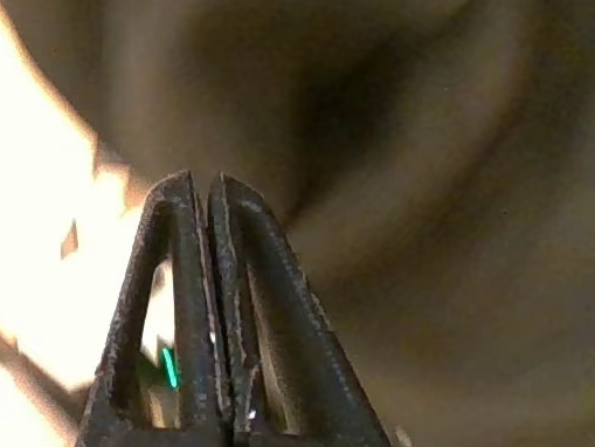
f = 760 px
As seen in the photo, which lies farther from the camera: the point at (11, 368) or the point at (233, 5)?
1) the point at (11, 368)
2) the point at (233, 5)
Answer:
1) the point at (11, 368)
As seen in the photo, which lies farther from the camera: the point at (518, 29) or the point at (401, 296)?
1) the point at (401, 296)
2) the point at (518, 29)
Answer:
1) the point at (401, 296)
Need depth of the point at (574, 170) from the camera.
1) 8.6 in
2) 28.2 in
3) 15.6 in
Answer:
1) 8.6 in
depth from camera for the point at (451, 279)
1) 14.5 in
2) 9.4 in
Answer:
2) 9.4 in
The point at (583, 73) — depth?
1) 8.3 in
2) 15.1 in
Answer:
1) 8.3 in
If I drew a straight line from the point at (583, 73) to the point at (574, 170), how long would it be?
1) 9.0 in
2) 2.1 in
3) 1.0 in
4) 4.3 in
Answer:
3) 1.0 in
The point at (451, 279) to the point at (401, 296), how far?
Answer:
0.6 in
